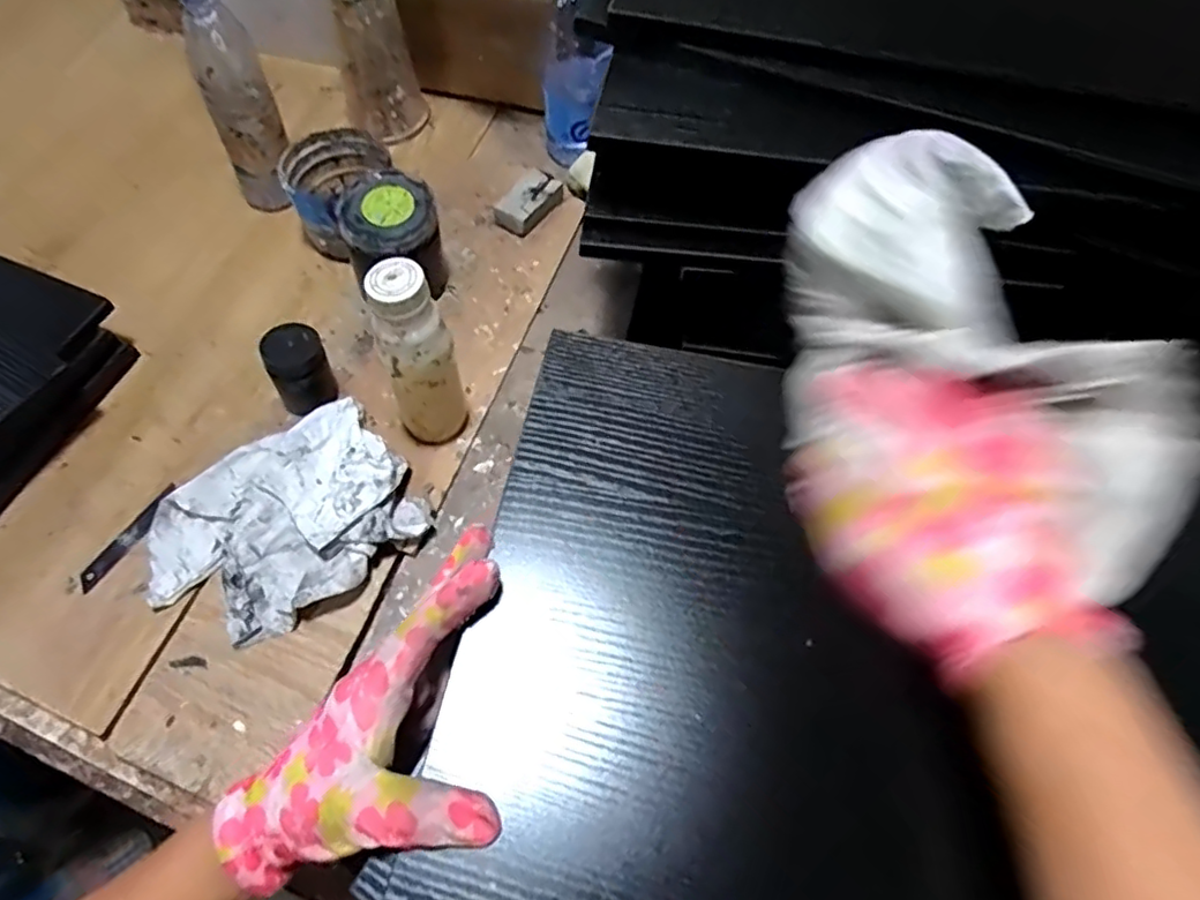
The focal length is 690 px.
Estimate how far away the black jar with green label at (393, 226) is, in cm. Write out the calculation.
Opposite edges: (359, 177), (439, 298)
Actual size ≈ 13.3 cm
Size in pixels = √((439 − 359)² + (298 − 177)²) = 145 px
Distance = focal length × actual size ÷ size in pixels = 690 × 13.3 ÷ 145 = 63.3 cm
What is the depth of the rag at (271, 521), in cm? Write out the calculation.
Opposite edges: (152, 608), (392, 450)
Actual size ≈ 22.4 cm
Size in pixels = √((392 − 152)² + (608 − 450)²) = 287 px
Distance = focal length × actual size ÷ size in pixels = 690 × 22.4 ÷ 287 = 53.9 cm
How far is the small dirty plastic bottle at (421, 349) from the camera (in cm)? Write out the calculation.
Opposite edges: (386, 258), (447, 442)
Actual size ≈ 14.6 cm
Size in pixels = √((447 − 386)² + (442 − 258)²) = 194 px
Distance = focal length × actual size ÷ size in pixels = 690 × 14.6 ÷ 194 = 51.9 cm
